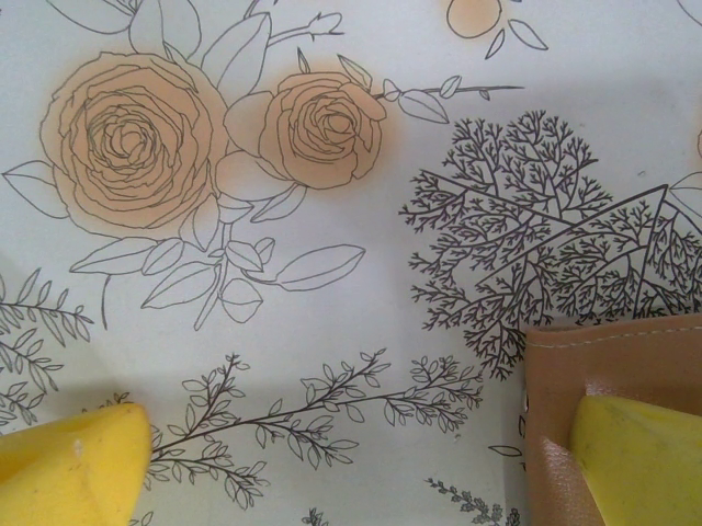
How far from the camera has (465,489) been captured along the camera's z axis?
0.099m

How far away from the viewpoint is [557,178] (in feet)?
0.318

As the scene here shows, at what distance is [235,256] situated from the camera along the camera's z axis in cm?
9.5

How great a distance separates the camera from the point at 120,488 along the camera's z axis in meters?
0.083

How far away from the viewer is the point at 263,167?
94mm

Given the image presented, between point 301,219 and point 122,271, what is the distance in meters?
0.041

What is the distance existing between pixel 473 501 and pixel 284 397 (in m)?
0.050

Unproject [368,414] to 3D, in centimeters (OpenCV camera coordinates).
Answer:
(0.3, 3.4, 9.7)

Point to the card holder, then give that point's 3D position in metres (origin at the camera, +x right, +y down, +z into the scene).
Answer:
(614, 356), at (0.057, 0.020, 0.092)

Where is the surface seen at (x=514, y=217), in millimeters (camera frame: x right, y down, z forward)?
(36, -11, 97)

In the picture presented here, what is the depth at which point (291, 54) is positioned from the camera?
0.307 feet

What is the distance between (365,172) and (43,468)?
78 mm

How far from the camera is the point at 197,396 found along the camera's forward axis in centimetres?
9.6

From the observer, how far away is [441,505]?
99 mm

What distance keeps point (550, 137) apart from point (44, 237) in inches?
4.53
